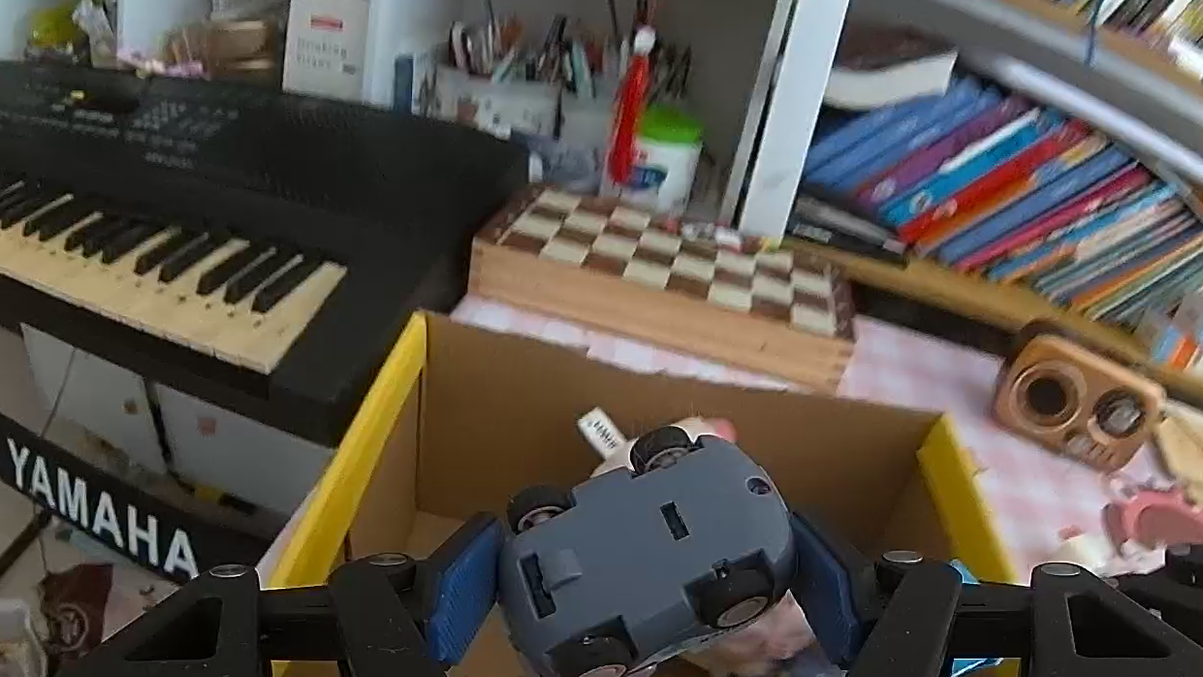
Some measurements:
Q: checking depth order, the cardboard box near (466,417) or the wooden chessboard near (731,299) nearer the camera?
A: The cardboard box.
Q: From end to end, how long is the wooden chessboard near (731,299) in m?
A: Approx. 0.281 metres.
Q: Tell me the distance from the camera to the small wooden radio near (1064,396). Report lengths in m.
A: Approx. 0.498 metres.
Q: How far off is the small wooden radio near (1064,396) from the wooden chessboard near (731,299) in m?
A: Approx. 0.275 metres.
